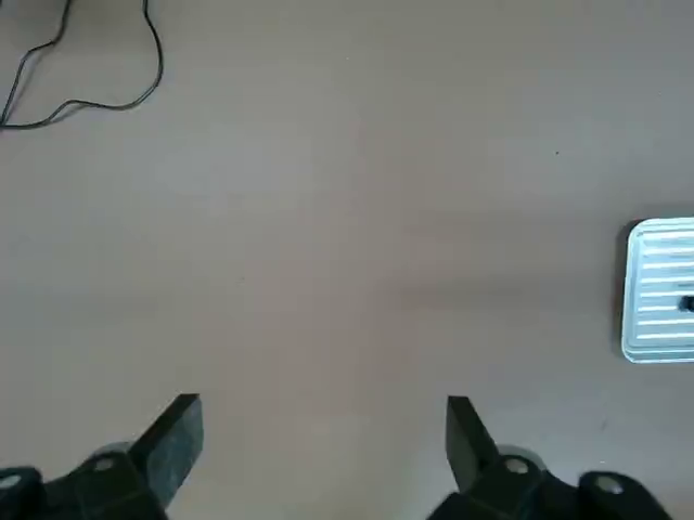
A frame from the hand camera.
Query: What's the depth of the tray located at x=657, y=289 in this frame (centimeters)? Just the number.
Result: 56.6
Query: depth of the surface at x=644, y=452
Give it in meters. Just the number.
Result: 0.609
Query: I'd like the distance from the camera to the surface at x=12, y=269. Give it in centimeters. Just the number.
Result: 59.3
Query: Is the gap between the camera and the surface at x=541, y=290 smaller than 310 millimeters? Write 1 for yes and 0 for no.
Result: 0
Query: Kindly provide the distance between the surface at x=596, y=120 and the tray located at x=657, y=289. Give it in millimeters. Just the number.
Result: 243
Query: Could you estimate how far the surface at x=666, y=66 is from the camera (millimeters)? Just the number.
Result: 518
